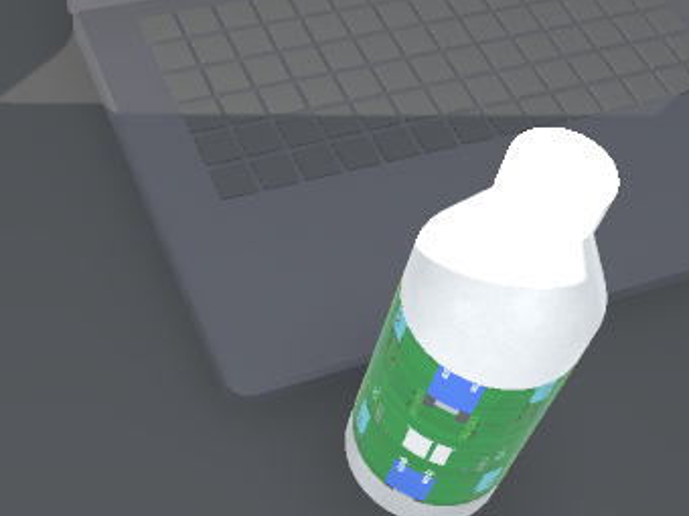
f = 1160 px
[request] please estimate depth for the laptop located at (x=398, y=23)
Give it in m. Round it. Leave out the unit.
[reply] 0.56
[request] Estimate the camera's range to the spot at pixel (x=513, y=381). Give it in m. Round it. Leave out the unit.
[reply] 0.34
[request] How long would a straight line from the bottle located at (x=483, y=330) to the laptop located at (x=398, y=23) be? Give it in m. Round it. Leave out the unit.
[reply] 0.26
